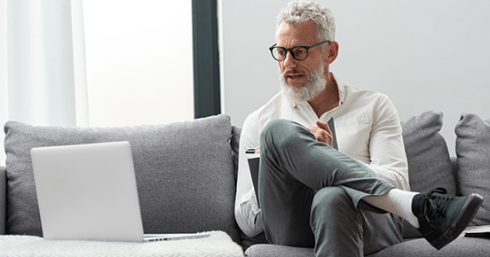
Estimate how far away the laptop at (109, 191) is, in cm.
198.4
